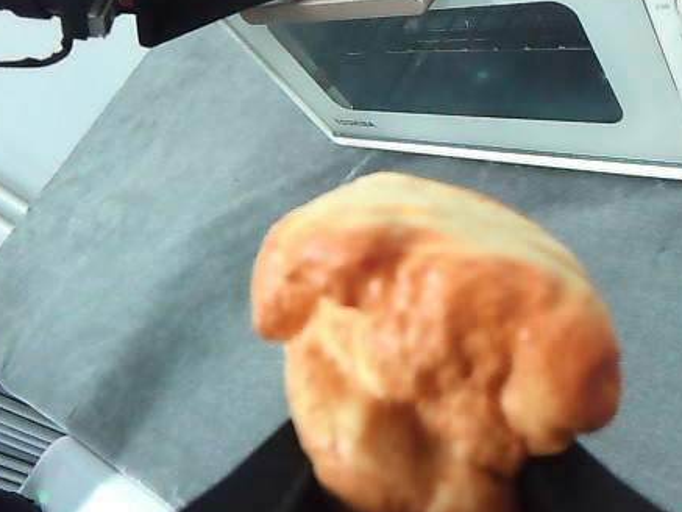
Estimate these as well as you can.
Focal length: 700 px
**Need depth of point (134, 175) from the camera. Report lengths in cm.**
About 78.5 centimetres

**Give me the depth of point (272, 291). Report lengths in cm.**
About 8.7 centimetres

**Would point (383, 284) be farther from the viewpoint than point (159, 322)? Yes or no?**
No

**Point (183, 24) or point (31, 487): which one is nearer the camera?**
Point (183, 24)

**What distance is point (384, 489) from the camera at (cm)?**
About 8.0 centimetres

